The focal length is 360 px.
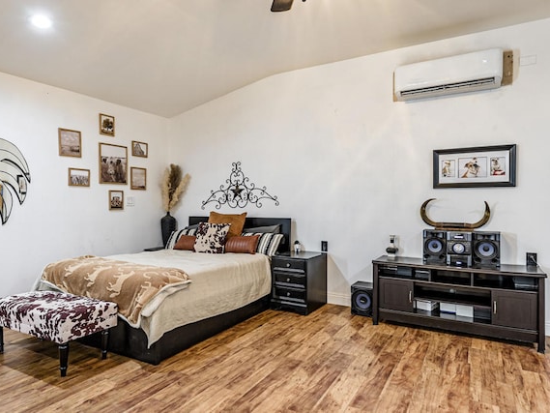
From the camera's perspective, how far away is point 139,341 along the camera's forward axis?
2793mm

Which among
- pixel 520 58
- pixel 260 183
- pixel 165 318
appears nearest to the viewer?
pixel 165 318

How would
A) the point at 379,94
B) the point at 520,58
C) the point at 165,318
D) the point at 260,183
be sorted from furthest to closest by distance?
the point at 260,183
the point at 379,94
the point at 520,58
the point at 165,318

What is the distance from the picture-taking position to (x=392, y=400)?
2226mm

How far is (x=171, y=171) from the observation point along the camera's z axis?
5.54 meters

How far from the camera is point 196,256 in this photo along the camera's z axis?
3996 mm

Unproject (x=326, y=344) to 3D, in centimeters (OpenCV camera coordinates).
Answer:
(44, 119, 314)

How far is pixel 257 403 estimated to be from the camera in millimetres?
2197

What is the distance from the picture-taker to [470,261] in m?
3.40

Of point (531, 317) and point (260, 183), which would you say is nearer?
point (531, 317)

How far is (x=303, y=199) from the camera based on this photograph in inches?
181

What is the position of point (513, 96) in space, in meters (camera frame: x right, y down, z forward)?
(2.27, -1.05, 3.47)

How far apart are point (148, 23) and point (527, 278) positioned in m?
4.00

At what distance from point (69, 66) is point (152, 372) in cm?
315

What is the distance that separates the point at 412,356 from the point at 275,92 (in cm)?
345

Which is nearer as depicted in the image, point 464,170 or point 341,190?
point 464,170

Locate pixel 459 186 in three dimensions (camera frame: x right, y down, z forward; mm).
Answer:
(1863, -205, 3676)

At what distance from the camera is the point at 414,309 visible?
3.50m

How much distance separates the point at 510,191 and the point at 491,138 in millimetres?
548

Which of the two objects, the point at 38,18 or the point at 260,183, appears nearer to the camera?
the point at 38,18

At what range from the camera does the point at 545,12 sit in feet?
10.5

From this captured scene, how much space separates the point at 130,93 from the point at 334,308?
3.66m

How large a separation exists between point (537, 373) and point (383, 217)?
6.37 feet
